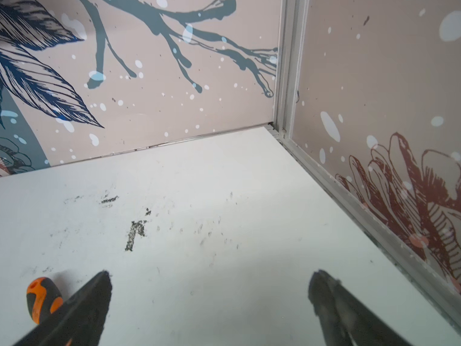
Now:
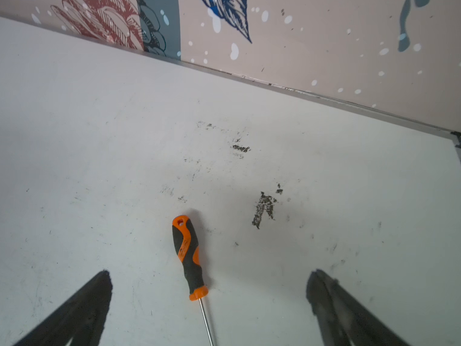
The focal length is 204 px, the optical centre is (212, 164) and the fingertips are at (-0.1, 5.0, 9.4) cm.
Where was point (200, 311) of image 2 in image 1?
out of view
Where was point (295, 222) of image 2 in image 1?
[165, 228]
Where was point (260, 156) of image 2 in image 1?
[128, 197]
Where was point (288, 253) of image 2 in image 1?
[162, 254]
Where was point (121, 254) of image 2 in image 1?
out of view
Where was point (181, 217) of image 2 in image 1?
[36, 280]
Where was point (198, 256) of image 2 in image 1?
[60, 305]
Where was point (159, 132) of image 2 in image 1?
[21, 226]
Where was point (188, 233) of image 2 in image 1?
[44, 289]
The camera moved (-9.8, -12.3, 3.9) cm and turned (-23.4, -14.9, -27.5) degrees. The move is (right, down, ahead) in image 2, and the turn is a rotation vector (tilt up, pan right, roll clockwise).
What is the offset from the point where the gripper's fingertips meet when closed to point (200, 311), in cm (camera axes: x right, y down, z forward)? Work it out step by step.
Match in image 1: out of view, so can't triangulate
Depth by eye ≈ 20.6 cm
Right of the camera ≈ -1.2 cm
Down from the camera ≈ 14.0 cm
From the fingertips = (right, down, depth) − fingertips = (-1.2, 14.0, 20.6) − (-0.1, 5.0, 9.4) = (-1.1, 9.0, 11.2) cm
Is that point where the fingertips would close? no
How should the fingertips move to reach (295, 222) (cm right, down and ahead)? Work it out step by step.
Match in image 1: (165, 228)
Lens distortion: small
Corrected for the turn = (165, 228) rotated by (23.4, 14.9, 27.5) degrees = (215, 130)
Shift in y = 130 − 222 = -92 px
Pixels from centre = 130 − 164 = -34 px
Depth = (focal length × move down − pixels from centre × move ahead) ÷ shift = (204 × (-12.3) − (-34) × 3.9) ÷ (-92) = (-2509.2 − (-132.6)) ÷ (-92) = -2376.6 ÷ (-92) = 25.8 cm
Right of the camera ≈ 10.6 cm
Down from the camera ≈ 7.0 cm
From the fingertips = (right, down, depth) − fingertips = (10.6, 7.0, 25.8) − (-0.1, 5.0, 9.4) = (10.7, 2.0, 16.4) cm
Is that point where the fingertips would close? no
